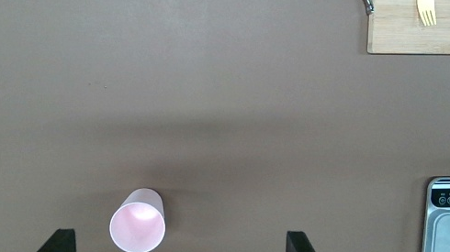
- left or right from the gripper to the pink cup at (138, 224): left
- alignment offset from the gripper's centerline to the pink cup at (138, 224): left: 0.095 meters, down: 0.159 meters
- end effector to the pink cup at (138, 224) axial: 0.381 meters
